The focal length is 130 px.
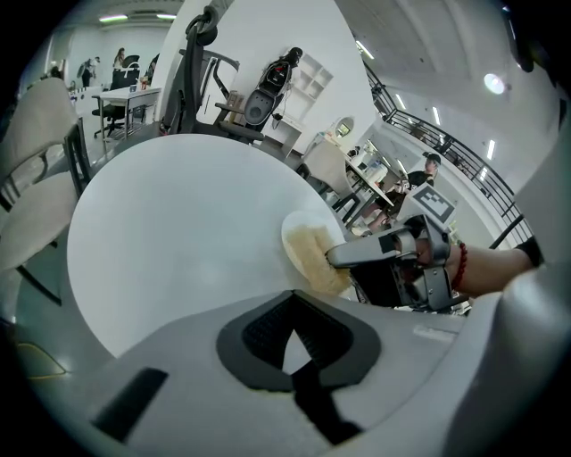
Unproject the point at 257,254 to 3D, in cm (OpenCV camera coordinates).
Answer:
(-4.5, 3.9, 17.9)

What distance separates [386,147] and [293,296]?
602.9 centimetres

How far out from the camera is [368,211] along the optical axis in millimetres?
1974

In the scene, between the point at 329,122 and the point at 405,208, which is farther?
the point at 329,122

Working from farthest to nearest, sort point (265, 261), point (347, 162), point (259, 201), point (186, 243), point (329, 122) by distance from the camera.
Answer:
point (329, 122)
point (347, 162)
point (259, 201)
point (265, 261)
point (186, 243)

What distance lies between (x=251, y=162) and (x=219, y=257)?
0.845 ft

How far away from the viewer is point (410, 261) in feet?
0.443

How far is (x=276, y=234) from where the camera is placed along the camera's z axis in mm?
217

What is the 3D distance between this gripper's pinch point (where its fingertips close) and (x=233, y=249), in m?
0.103

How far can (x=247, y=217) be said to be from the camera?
0.688 feet

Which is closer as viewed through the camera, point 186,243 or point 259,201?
point 186,243

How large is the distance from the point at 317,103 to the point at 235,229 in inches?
123.35

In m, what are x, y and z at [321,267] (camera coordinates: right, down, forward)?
(0.036, 0.047, 0.151)

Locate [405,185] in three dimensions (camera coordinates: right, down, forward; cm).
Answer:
(146.9, -53.2, 137.7)

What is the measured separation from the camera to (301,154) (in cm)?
300.1

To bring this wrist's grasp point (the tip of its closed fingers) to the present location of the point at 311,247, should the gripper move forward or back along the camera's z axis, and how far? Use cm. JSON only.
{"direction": "forward", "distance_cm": 4.9}

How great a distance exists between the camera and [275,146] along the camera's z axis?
103.15 inches

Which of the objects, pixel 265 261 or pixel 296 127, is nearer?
pixel 265 261

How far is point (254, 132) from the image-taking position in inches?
23.90

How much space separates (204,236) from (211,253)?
0.025m

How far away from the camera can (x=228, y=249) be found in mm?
164

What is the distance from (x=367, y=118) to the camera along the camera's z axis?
2.512 metres

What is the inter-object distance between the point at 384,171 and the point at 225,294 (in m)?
1.322

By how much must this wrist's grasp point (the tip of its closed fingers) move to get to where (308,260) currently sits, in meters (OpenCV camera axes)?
(0.013, -0.013, 0.049)

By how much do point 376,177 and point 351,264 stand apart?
1204 millimetres

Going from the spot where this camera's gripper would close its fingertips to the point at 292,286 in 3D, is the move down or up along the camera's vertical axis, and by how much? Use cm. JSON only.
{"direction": "down", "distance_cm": 2.9}

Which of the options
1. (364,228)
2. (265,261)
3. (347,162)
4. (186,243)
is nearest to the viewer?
(186,243)
